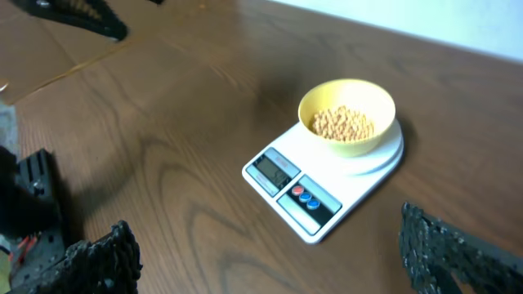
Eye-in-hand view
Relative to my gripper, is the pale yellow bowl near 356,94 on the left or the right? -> Right.
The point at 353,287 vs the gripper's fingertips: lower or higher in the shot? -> Lower.
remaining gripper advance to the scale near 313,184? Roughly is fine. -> ~23 cm.
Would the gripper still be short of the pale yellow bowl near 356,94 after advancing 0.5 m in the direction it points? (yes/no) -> No.
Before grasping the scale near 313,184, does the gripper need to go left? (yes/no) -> No.
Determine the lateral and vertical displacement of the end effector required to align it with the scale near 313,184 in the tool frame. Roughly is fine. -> 7 cm right, 12 cm down.
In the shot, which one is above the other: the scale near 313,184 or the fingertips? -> The scale near 313,184.
